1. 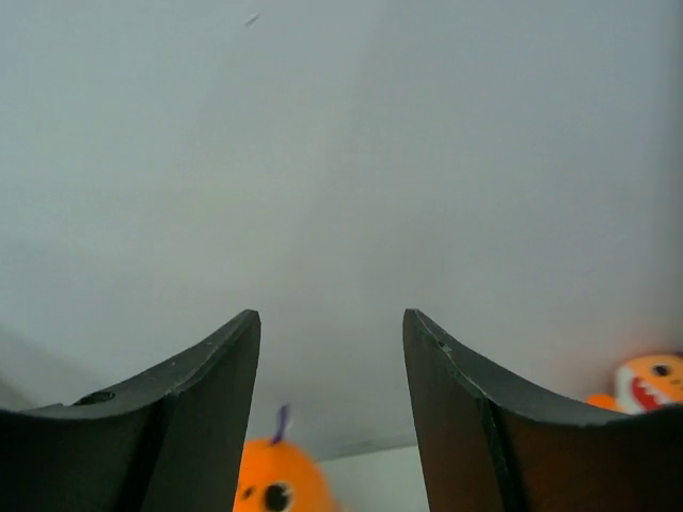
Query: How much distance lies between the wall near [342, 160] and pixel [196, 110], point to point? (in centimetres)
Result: roughly 16.3 centimeters
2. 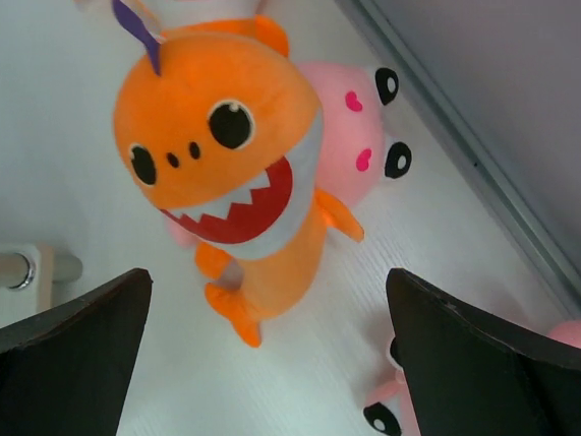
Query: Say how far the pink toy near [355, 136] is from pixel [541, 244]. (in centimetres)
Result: roughly 18.2 centimeters
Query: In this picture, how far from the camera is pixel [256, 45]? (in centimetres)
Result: roughly 19.7 centimeters
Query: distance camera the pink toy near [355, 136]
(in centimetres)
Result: roughly 27.5 centimeters
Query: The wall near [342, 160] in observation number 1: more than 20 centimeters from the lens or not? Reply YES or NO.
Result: YES
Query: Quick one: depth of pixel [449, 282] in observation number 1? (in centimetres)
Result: roughly 56.0 centimeters
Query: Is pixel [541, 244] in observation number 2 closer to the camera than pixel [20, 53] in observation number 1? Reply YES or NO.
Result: YES
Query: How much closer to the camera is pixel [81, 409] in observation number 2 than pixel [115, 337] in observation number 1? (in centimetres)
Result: 61.1 centimeters
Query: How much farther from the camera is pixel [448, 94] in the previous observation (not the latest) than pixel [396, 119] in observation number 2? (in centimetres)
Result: 6.9 centimeters
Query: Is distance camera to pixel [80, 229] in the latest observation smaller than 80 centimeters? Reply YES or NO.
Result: YES
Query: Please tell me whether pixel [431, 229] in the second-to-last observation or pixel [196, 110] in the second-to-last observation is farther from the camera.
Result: pixel [431, 229] in the second-to-last observation
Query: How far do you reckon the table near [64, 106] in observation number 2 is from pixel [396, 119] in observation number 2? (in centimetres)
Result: roughly 30.9 centimeters
